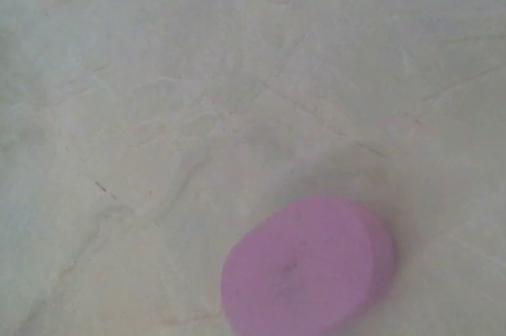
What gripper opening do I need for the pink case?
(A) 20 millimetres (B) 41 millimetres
(B) 41 millimetres

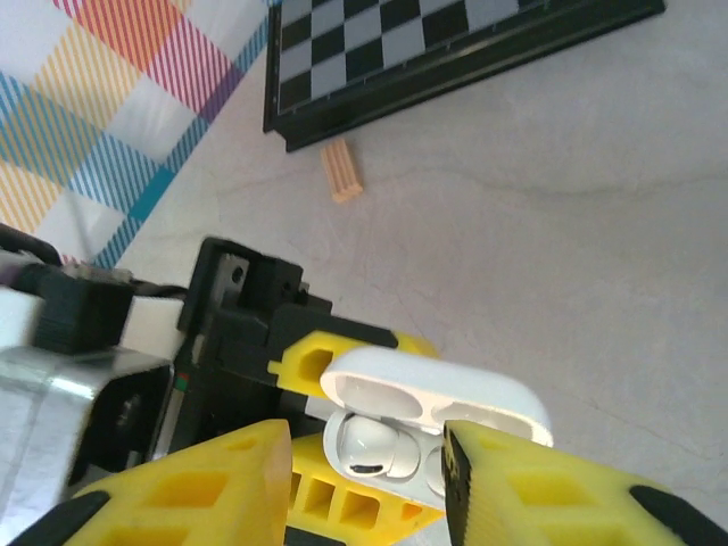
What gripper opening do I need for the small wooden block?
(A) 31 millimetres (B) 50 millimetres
(A) 31 millimetres

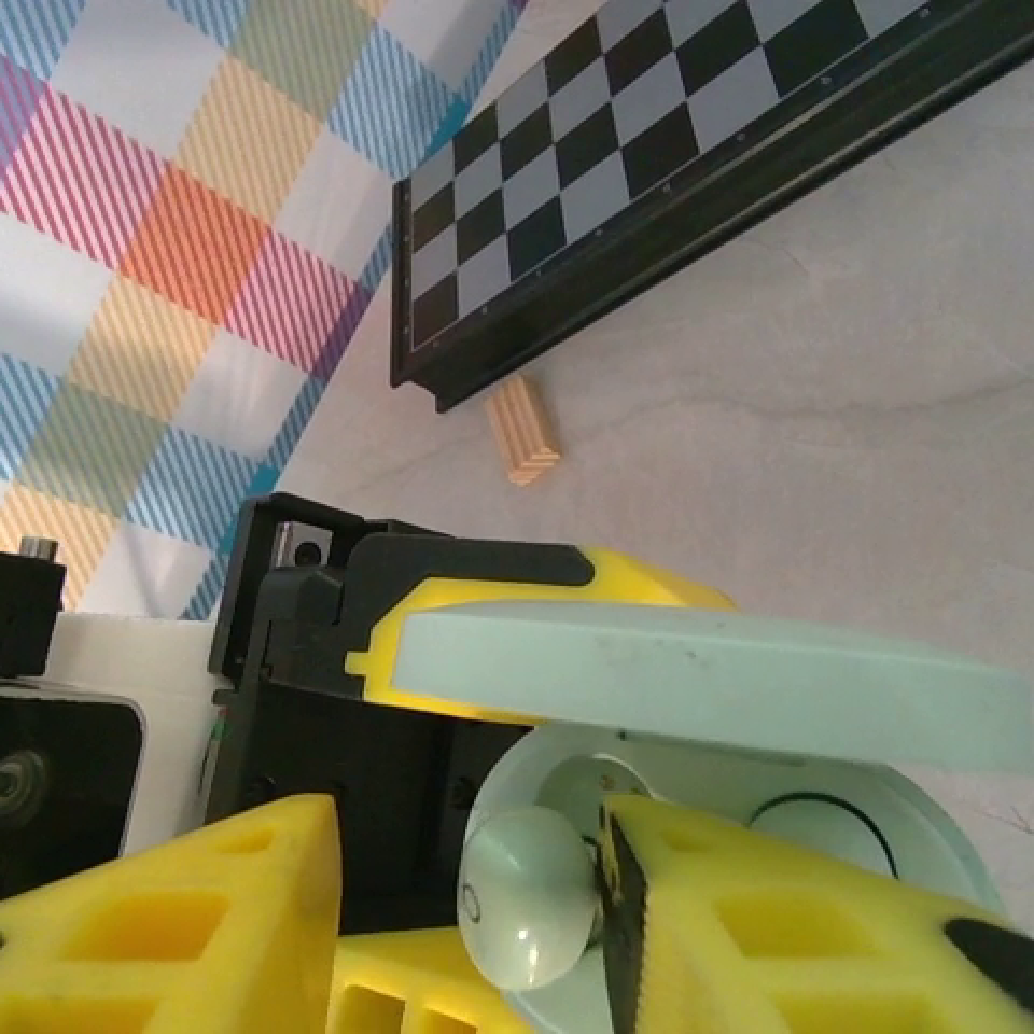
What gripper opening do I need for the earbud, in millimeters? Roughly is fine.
15 millimetres

